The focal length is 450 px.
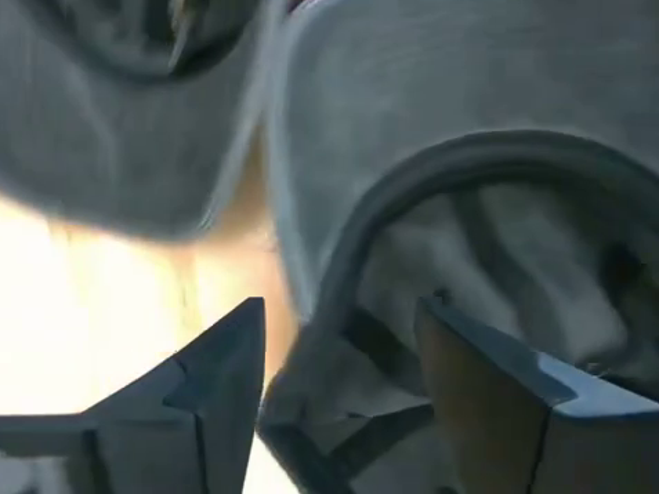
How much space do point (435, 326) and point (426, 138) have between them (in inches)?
5.02

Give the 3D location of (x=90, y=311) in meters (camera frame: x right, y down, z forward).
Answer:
(-0.122, 0.033, 0.222)

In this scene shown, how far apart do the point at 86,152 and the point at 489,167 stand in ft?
0.633

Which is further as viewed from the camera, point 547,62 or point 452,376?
point 547,62

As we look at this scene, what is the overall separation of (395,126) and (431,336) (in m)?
0.126

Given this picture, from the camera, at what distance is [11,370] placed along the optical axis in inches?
8.65

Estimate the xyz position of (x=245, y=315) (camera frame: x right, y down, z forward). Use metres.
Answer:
(-0.018, 0.014, 0.093)

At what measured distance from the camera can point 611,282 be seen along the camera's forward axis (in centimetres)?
20.9

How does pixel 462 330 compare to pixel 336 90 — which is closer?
pixel 462 330

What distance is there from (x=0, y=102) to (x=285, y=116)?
0.150 m

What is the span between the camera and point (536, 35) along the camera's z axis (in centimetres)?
20.7

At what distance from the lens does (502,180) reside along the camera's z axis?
0.203 metres

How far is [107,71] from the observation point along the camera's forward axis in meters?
0.220

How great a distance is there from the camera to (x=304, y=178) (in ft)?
0.598

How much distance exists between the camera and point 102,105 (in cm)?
22.0

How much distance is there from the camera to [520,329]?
0.667ft

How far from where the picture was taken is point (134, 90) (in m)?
0.221

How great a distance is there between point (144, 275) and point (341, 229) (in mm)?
108

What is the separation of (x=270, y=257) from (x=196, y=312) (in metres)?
0.046

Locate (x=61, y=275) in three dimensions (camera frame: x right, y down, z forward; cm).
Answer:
(-13.8, 1.5, 22.3)
